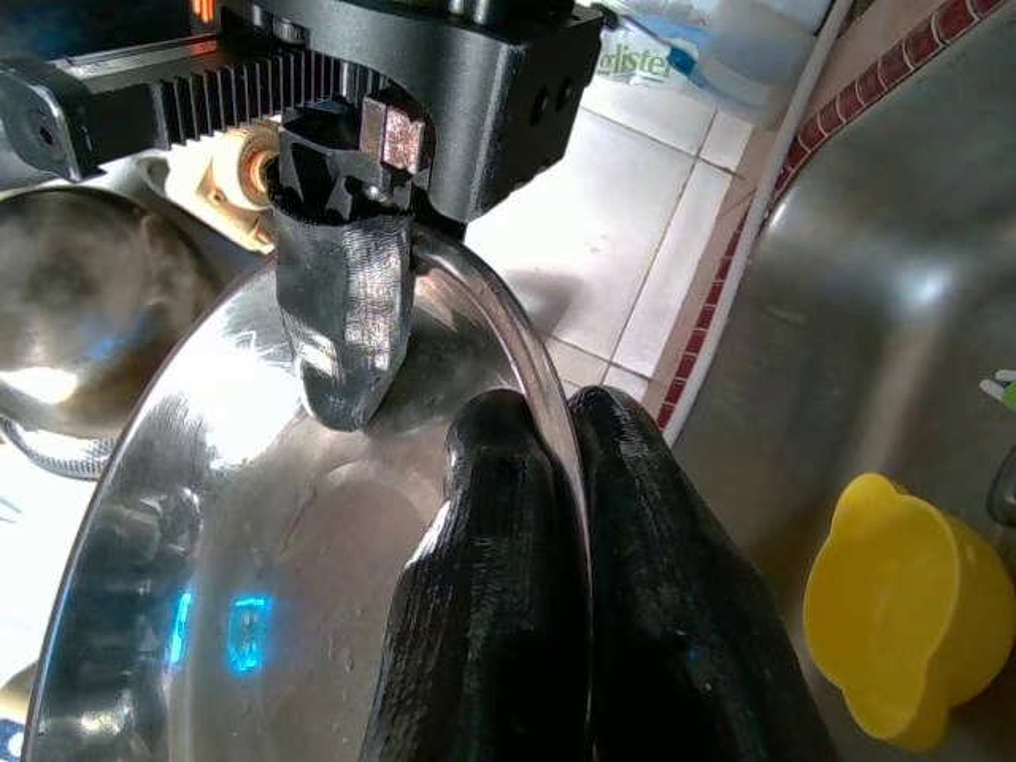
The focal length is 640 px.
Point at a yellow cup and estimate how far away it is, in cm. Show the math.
Position in the image: (905, 619)
Edge pixels: (848, 707), (958, 517)
Size in pixels = sqrt((958 - 848)^2 + (707 - 517)^2) = 220 px
Actual size: about 11.0 cm
Depth = focal length * actual size / size in pixels = 640 * 11.0 / 220 = 32.0 cm
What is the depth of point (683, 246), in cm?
54.5
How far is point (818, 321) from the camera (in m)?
0.448
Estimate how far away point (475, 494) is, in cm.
7.4
